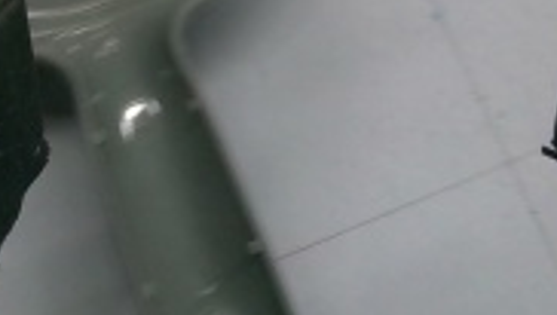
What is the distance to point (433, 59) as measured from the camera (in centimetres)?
20.4

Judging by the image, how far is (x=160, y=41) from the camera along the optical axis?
183mm

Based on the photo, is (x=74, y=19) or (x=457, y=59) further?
(x=457, y=59)

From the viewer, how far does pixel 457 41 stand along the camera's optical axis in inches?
8.15

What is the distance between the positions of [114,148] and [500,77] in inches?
4.67

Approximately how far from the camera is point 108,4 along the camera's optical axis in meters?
0.184

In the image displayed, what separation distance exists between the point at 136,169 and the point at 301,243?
0.049m

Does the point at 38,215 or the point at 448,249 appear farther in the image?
the point at 448,249

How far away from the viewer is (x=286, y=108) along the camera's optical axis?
190 millimetres

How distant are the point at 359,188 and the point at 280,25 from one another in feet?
0.173

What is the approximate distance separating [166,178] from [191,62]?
3.4 cm

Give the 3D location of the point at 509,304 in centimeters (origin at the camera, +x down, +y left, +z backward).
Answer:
(4.1, -6.4, -19.1)

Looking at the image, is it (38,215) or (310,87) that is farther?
(310,87)

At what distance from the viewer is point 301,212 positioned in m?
0.185

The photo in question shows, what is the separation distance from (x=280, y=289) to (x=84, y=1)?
3.77 inches

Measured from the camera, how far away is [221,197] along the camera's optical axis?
0.591 ft

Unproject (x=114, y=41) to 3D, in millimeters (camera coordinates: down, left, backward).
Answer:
(-32, 46, -182)

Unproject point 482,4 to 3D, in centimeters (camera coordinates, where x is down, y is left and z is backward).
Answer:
(-4.9, -6.5, -21.1)

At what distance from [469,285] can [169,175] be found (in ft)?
0.290

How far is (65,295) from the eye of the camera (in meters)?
0.168

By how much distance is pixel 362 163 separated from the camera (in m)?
0.192
